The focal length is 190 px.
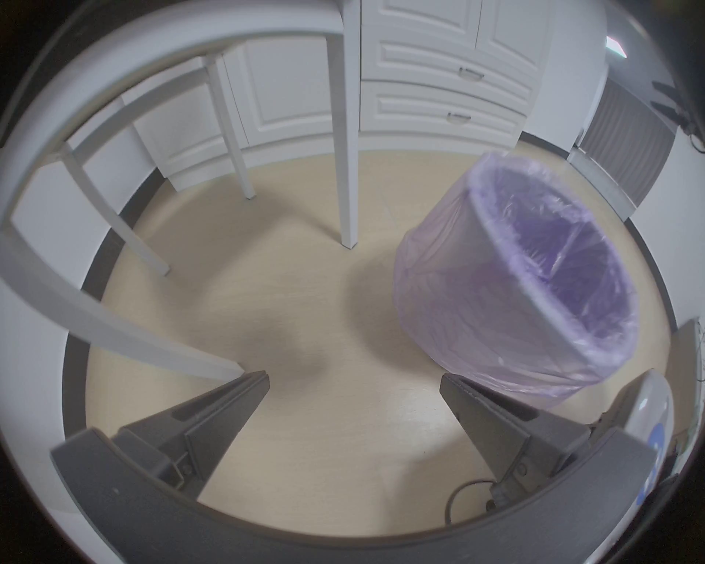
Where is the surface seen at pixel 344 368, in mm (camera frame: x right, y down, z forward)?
(-12, 135, 288)

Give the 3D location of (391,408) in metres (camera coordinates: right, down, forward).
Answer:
(0.060, 0.190, 0.255)

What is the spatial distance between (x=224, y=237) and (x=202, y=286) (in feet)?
0.48

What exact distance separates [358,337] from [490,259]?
24.7 cm

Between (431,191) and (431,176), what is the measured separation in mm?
105

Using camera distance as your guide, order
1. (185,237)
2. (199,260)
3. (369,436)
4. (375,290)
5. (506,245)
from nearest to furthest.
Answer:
1. (506,245)
2. (369,436)
3. (375,290)
4. (199,260)
5. (185,237)

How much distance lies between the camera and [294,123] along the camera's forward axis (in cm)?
51.3

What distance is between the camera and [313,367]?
289mm

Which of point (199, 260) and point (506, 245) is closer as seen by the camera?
point (506, 245)

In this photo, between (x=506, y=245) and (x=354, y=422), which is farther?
(x=354, y=422)

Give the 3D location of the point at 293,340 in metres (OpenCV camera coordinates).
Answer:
(-0.100, 0.099, 0.310)

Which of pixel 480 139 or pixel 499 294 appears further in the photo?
pixel 480 139

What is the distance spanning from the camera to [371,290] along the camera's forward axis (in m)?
0.36

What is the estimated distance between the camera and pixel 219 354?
29.3 cm

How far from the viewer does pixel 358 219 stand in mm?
454

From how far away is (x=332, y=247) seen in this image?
409 mm

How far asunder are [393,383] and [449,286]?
201 millimetres

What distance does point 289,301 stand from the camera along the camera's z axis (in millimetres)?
346

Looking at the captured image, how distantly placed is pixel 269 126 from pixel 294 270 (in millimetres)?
543

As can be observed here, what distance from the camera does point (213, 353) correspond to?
0.961 feet

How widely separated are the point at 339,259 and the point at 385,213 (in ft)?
0.61

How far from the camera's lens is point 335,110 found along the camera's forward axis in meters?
0.18

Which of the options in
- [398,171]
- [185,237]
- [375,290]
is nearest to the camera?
[375,290]
